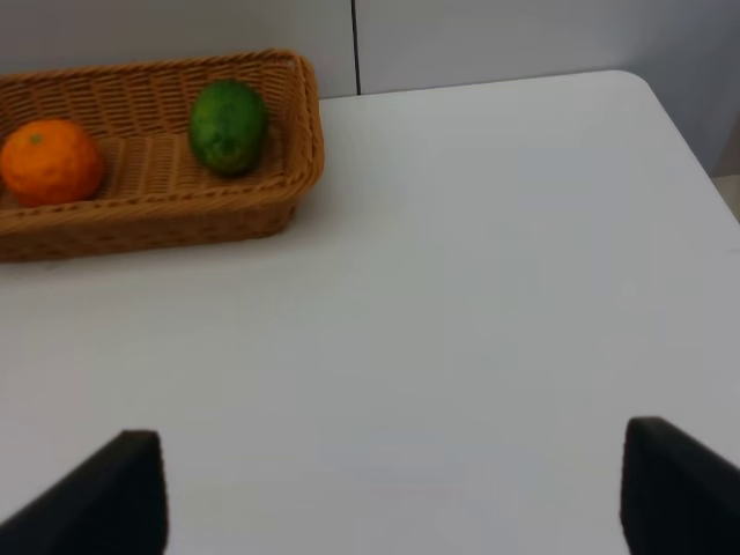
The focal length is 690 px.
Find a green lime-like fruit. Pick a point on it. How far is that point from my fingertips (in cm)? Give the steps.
Where the fingertips would meet: pixel (395, 460), depth ≈ 12.0 cm
Green lime-like fruit: pixel (227, 132), depth ≈ 49.0 cm
Forward = object depth - fingertip depth = 49.0 - 12.0 = 37.0 cm
Right of the fingertips ≈ -10.4 cm
Down from the fingertips ≈ -13.6 cm
Distance = √(forward² + right² + down²) = √(37.0² + (-10.4)² + (-13.6)²) = 40.8 cm
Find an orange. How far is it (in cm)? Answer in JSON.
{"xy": [52, 164], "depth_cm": 48.0}
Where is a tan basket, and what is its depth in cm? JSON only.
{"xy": [157, 199], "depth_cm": 44.7}
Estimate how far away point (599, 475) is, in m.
0.364
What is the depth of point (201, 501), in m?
0.370
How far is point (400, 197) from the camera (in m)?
0.525
